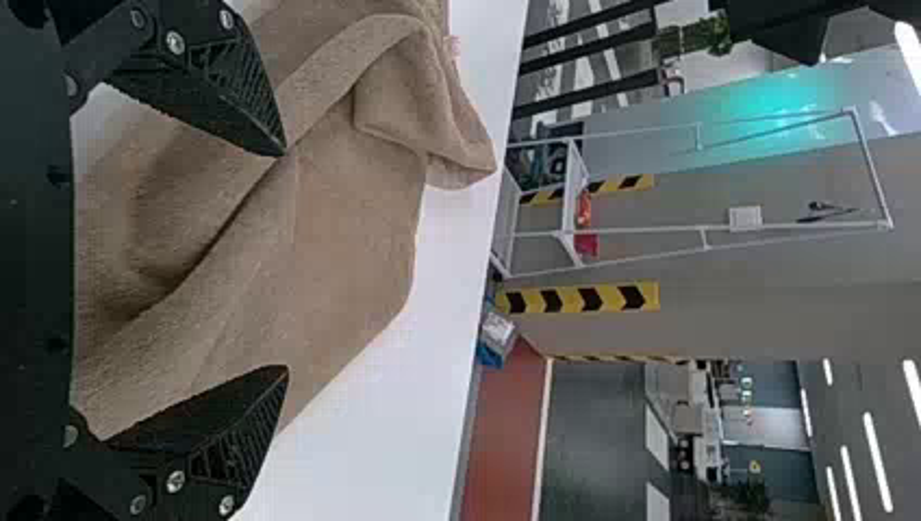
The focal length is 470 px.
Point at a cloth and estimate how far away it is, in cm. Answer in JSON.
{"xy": [248, 250], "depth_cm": 26.7}
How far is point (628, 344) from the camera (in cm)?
253.7
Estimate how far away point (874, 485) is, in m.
6.599
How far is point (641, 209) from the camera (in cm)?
230.4
